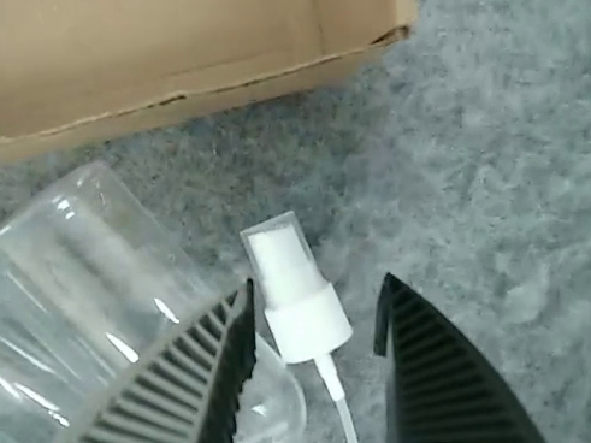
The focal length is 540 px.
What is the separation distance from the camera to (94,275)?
6.62 inches

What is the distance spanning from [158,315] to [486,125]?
0.13 meters

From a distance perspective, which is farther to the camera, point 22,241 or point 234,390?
point 22,241

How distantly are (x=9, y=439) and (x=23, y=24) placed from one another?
122 millimetres

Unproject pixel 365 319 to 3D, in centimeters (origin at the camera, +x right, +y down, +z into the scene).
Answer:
(2.4, 3.4, 18.4)

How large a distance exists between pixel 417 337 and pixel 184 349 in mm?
46

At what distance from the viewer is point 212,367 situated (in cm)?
10.1

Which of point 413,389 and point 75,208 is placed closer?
point 413,389

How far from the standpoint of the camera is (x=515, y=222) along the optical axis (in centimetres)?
19.3

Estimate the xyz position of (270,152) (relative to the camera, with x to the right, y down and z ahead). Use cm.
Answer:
(-0.8, -2.3, 17.8)

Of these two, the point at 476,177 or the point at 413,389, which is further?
the point at 476,177

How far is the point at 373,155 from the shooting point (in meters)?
0.18

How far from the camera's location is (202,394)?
9.5cm

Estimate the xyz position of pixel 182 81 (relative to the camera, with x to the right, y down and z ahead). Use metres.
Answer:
(-0.035, -0.043, 0.170)

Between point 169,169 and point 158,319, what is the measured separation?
0.156 feet

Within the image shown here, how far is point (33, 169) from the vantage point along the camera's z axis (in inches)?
6.49

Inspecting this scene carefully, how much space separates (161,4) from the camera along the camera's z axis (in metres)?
0.17

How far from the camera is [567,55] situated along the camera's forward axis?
196 mm

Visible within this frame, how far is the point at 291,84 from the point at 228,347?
82 millimetres

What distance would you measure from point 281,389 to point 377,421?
1.47 inches

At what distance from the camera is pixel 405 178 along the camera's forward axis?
0.19 metres
